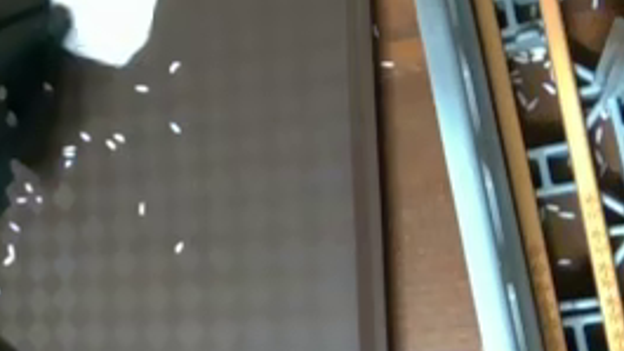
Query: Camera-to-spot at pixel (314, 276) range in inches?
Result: 14 inches
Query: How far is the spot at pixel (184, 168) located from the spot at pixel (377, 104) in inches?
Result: 4 inches
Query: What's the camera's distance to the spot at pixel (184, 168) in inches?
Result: 15 inches
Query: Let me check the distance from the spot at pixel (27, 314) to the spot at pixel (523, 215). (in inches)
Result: 10 inches
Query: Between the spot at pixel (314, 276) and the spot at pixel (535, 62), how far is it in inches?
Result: 5 inches
